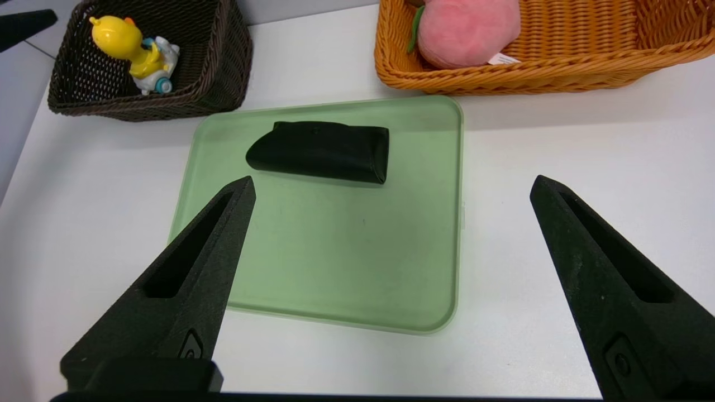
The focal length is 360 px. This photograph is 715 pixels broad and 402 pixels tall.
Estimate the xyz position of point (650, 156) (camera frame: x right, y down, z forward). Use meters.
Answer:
(0.284, -0.046, 0.352)

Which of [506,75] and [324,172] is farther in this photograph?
[324,172]

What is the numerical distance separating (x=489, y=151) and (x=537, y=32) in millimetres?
152

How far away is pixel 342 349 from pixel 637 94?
40.9 centimetres

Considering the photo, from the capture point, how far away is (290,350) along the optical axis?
40.5 cm

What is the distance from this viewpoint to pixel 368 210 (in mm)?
424

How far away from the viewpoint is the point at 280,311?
42.0cm

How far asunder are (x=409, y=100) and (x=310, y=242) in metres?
0.211

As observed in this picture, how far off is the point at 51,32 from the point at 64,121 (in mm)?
162

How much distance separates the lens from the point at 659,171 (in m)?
0.345

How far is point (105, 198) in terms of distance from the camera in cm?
57.0

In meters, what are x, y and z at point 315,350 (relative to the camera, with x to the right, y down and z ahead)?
(-0.049, 0.162, 0.395)

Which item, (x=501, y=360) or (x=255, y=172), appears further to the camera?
(x=255, y=172)

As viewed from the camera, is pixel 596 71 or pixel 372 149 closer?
pixel 596 71

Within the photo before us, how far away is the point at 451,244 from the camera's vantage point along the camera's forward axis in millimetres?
383

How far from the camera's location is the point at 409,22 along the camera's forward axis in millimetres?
420

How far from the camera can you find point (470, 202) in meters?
0.392

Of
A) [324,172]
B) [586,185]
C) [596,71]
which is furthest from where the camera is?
[324,172]

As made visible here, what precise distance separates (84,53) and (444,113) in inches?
21.99

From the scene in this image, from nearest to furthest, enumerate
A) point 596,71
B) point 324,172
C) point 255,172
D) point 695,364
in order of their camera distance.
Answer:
point 695,364 < point 596,71 < point 324,172 < point 255,172

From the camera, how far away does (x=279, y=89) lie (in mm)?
524

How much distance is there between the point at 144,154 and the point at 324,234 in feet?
1.145

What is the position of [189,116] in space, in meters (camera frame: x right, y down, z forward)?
(-0.260, -0.132, 0.550)
